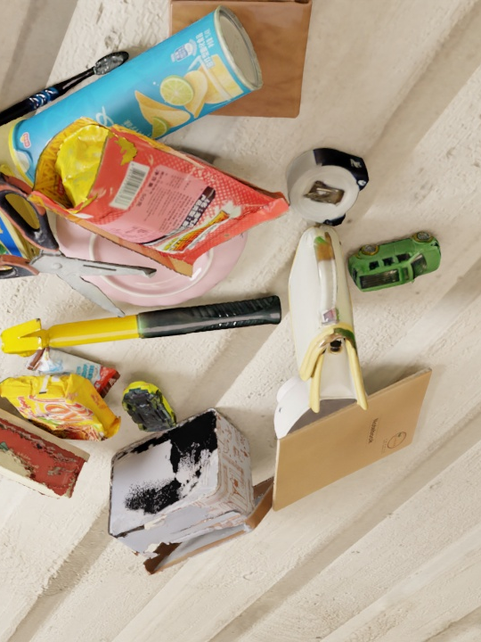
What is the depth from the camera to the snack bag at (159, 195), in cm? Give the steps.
Edges: (47, 144), (248, 230)
Real size across the view ≈ 18.5 cm
Size in pixels = √((248 − 47)² + (230 − 144)²) = 219 px
Focal length ≈ 820 px
Depth = focal length × real size / size in pixels = 820 × 18.5 / 219 = 69.3 cm
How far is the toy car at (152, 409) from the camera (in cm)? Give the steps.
Edges: (131, 383), (167, 429)
Real size across the view ≈ 7.2 cm
Size in pixels = √((167 − 131)² + (429 − 383)²) = 58 px
Depth = focal length × real size / size in pixels = 820 × 7.2 / 58 = 101.8 cm
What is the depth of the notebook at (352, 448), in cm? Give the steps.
Edges: (273, 509), (431, 372)
Real size across the view ≈ 24.6 cm
Size in pixels = √((431 − 273)² + (509 − 372)²) = 209 px
Depth = focal length × real size / size in pixels = 820 × 24.6 / 209 = 96.5 cm
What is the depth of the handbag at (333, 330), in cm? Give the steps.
Edges: (308, 227), (336, 400)
Real size across the view ≈ 16.4 cm
Size in pixels = √((336 − 308)² + (400 − 227)²) = 175 px
Depth = focal length × real size / size in pixels = 820 × 16.4 / 175 = 76.8 cm
